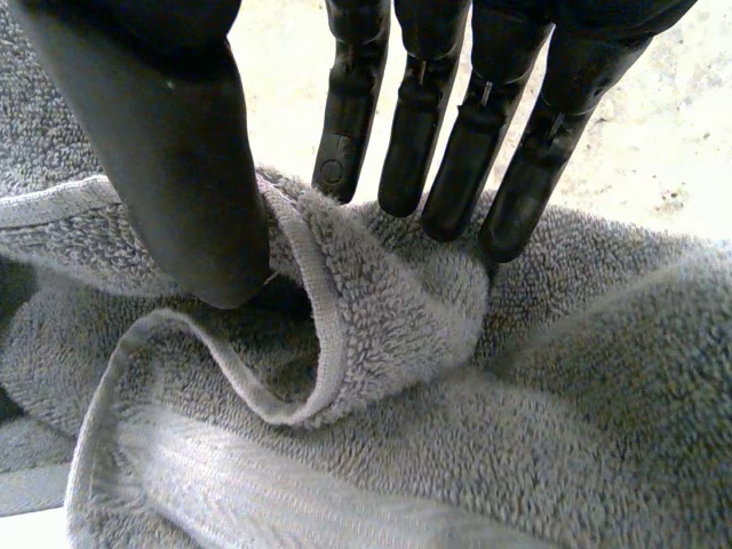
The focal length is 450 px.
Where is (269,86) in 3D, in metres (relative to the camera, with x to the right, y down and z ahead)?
(-0.153, -0.305, 0.742)

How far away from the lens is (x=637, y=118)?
1.659 feet

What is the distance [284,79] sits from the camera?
725 mm

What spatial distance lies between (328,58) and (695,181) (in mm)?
508

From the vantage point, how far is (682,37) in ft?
1.550

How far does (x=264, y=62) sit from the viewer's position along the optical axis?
0.738 m

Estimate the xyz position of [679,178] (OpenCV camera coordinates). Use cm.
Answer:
(35.5, -10.2, 49.8)

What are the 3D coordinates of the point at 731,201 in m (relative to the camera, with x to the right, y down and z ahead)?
(0.397, -0.074, 0.480)

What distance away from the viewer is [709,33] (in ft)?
1.515

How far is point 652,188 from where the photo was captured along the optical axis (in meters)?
0.512

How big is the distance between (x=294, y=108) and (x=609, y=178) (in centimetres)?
47.2

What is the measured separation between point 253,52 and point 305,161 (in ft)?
0.677

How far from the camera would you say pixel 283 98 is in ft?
2.407

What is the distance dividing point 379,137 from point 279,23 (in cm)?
25.5

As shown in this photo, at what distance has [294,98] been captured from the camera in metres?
0.722

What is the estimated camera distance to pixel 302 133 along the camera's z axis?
0.728 m
